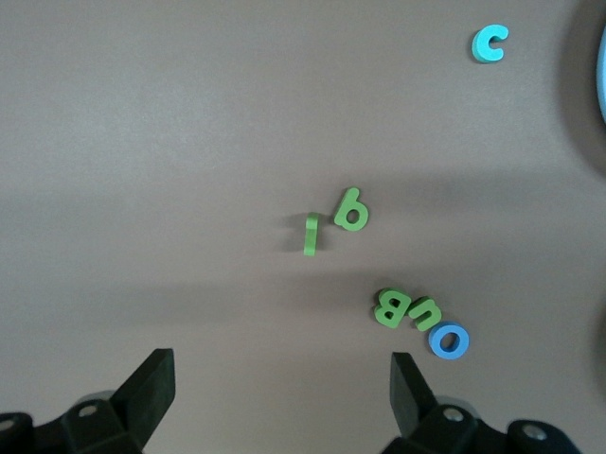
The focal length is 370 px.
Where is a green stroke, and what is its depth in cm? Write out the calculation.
Location: (311, 235)
Edge pixels: (309, 256), (313, 214)
Size in pixels = √((313 − 309)² + (256 − 214)²) = 42 px
Physical size ≈ 3.3 cm
Distance from the camera = focal length × physical size / size in pixels = 370 × 3.3 / 42 = 29.1 cm
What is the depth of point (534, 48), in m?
0.275
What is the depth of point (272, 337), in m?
0.321
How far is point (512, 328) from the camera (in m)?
0.320
